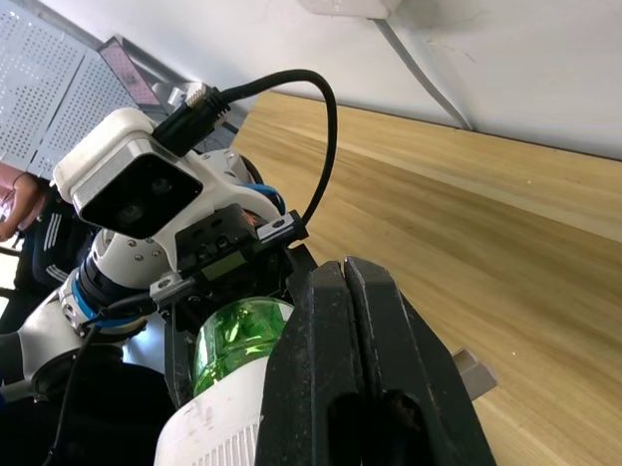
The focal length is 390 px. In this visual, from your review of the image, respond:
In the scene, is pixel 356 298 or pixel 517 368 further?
pixel 517 368

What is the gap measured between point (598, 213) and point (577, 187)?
26 mm

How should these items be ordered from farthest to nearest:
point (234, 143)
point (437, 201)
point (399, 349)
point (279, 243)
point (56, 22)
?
point (56, 22) > point (234, 143) > point (437, 201) > point (279, 243) > point (399, 349)

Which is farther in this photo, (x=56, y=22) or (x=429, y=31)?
(x=56, y=22)

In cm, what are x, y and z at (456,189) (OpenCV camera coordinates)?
(13.7, -4.0, 36.5)

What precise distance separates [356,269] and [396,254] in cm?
31.2

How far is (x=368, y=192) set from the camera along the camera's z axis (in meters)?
0.442

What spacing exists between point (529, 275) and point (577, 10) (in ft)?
0.602

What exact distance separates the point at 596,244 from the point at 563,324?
62mm

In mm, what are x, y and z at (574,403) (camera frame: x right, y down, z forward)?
(176, 114, 255)

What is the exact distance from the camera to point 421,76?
0.327 meters

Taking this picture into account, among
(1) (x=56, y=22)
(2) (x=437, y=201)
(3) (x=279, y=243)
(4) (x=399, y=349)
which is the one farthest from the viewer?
(1) (x=56, y=22)

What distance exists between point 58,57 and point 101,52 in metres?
0.183

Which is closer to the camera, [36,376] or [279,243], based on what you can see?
[279,243]

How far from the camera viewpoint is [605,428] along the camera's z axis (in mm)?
241

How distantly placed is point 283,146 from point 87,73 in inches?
39.36

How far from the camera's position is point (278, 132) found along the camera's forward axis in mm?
619

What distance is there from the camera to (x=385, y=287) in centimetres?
7.7

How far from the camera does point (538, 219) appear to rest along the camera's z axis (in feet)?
1.004

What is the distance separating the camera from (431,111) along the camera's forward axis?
1.290 feet

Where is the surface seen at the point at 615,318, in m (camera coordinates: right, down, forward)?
(0.203, 0.057, 0.255)

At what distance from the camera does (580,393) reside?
0.255m

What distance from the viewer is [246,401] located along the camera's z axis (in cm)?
9.3
